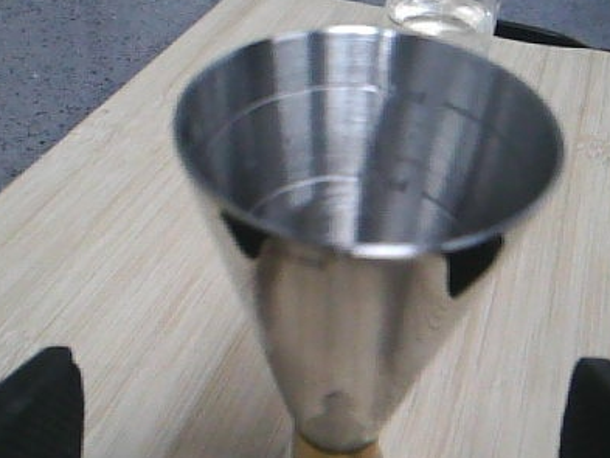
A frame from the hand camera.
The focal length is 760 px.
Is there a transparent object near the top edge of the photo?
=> Yes, there is.
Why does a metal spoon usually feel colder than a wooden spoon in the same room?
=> Metal conducts heat away from the skin faster than wood does, so it feels colder even at the same temperature.
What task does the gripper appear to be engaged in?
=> It appears to be approaching or positioning itself around a metal measuring cup, possibly to pick it up.
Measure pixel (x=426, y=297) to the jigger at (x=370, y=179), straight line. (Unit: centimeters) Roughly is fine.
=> 4 cm
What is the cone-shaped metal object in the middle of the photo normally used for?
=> It is normally used for measuring out small amounts of liquid, such as when preparing drinks.
